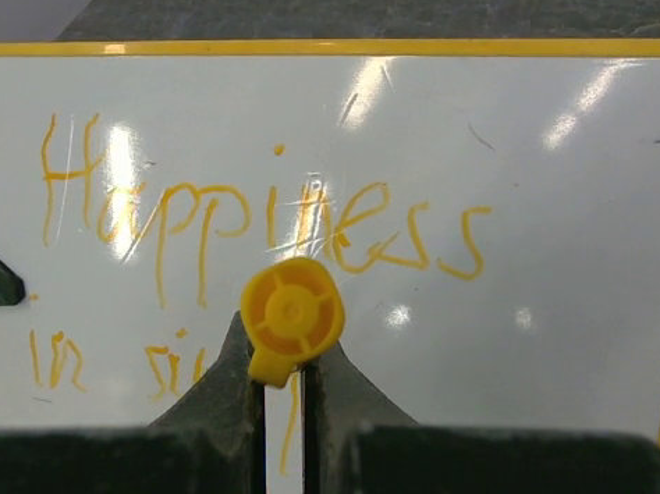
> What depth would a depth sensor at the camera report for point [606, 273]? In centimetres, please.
20.0cm
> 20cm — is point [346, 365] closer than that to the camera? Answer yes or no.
yes
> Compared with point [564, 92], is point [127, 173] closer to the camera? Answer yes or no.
no
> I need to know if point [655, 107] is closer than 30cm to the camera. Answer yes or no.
yes
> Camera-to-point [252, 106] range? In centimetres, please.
21.6cm
